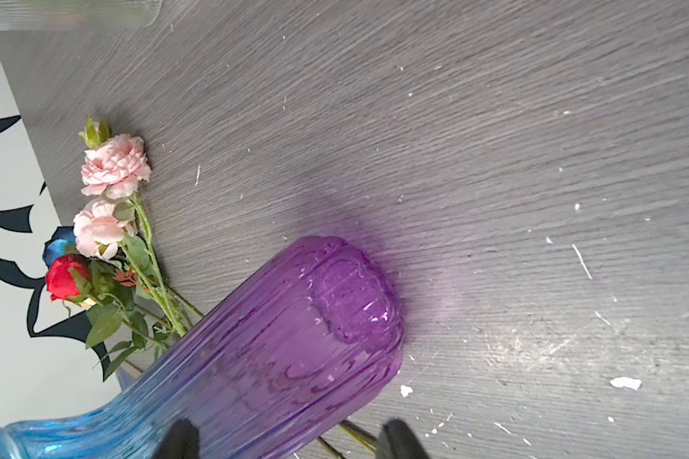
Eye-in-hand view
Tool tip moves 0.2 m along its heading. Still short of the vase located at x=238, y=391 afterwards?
no
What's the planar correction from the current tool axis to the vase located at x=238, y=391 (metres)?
0.025 m to the left / 0.119 m down
